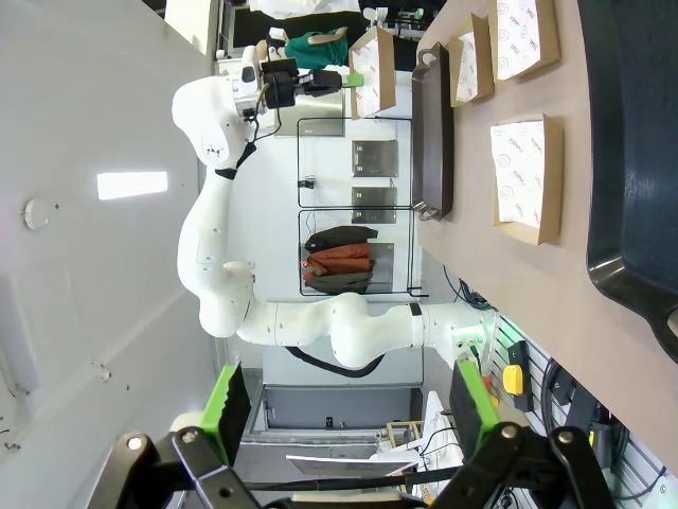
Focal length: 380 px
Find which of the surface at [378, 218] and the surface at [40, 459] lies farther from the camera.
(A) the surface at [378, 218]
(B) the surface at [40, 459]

A

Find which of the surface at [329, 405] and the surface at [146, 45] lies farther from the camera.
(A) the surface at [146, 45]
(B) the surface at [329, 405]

B

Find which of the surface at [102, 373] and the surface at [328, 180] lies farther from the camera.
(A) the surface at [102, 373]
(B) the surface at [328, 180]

B

